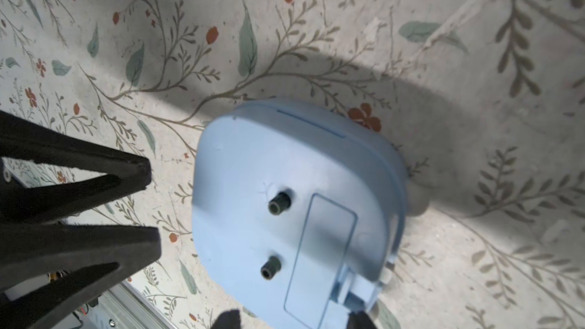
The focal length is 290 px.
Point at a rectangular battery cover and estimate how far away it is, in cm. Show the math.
Location: (330, 220)
Opposite edges: (296, 256), (338, 270)
Size in the image = sqrt((338 - 296)**2 + (270 - 256)**2) = 44 px
Real size ~ 1.6 cm
Depth = focal length * real size / size in the image = 290 * 1.6 / 44 = 10.5 cm
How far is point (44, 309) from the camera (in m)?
0.100
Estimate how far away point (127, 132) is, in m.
0.217
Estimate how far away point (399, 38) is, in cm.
11.2
